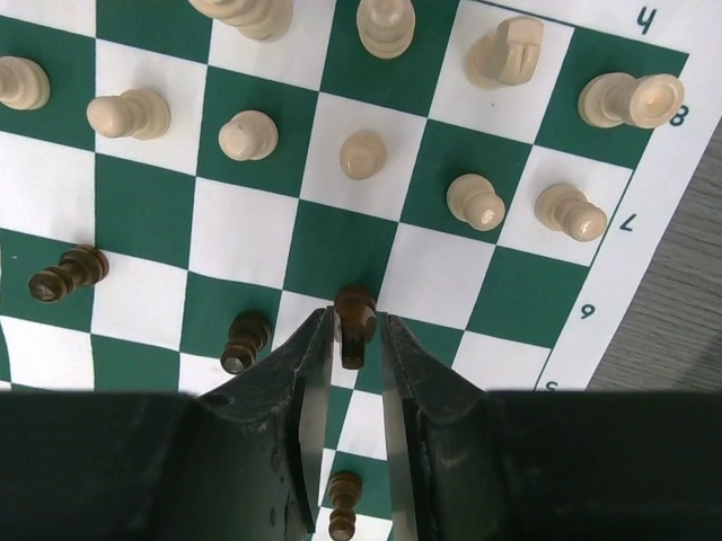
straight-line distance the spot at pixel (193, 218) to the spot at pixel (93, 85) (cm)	5.3
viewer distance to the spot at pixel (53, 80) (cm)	14.6
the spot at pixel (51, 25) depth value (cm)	14.0
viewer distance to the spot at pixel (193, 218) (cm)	16.2
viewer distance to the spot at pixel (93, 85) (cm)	14.6
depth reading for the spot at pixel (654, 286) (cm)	16.7
